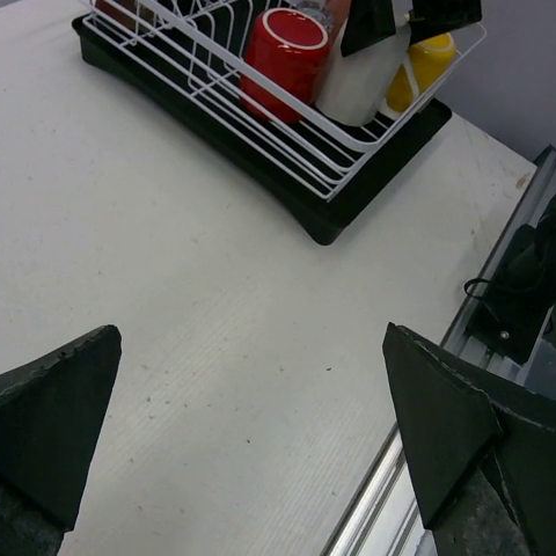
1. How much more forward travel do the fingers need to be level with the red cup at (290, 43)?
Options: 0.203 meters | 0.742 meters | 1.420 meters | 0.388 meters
0.388 meters
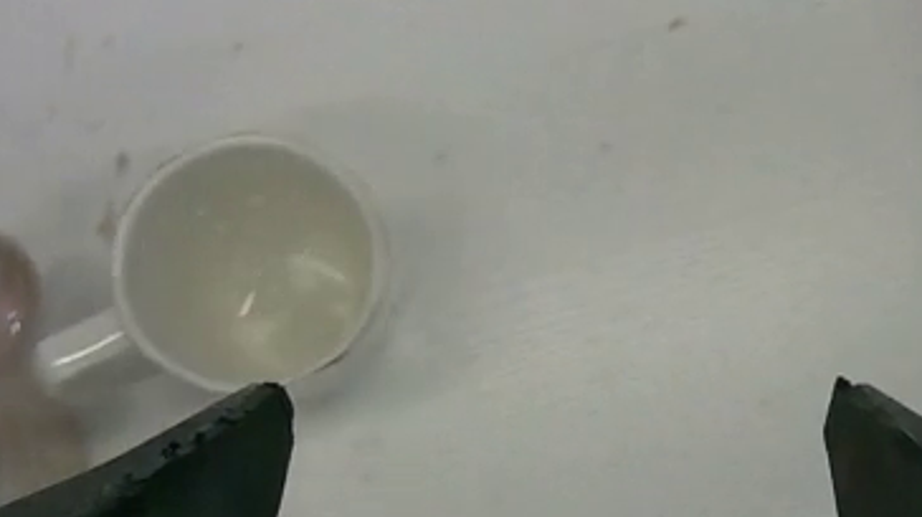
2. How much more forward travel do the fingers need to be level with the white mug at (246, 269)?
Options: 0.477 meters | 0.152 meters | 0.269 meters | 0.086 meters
0.152 meters
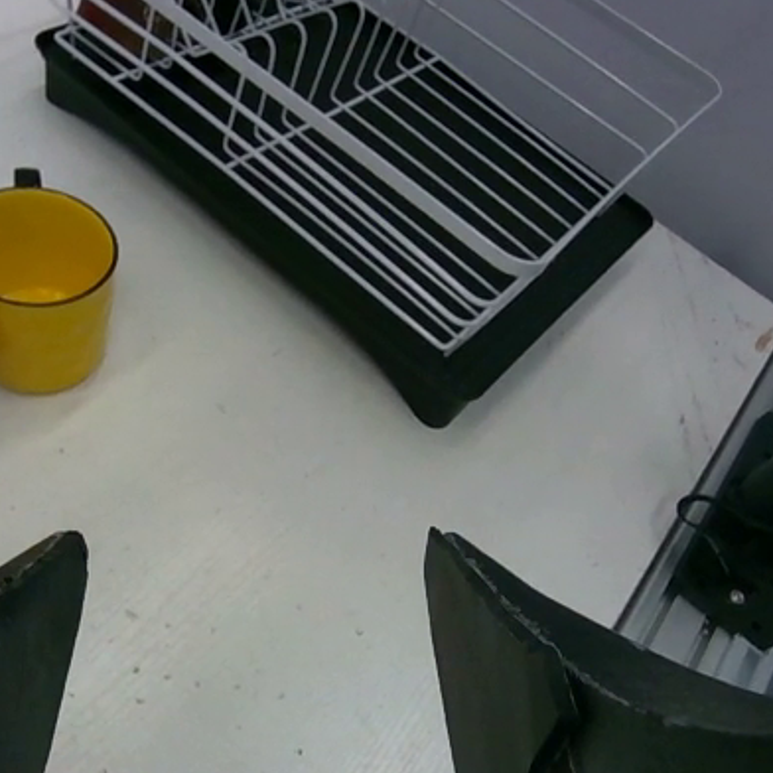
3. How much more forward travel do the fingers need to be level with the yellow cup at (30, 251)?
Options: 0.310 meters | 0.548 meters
0.310 meters
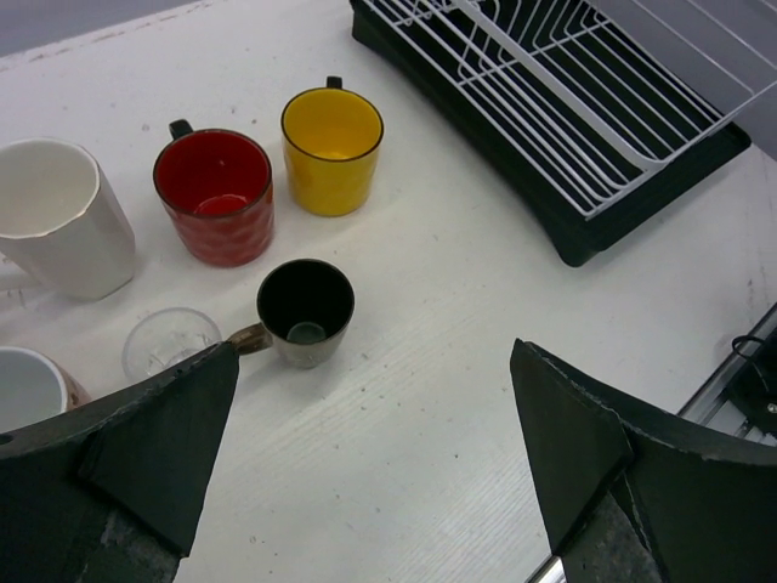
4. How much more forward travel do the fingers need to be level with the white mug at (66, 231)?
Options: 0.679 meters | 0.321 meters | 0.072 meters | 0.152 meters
0.152 meters
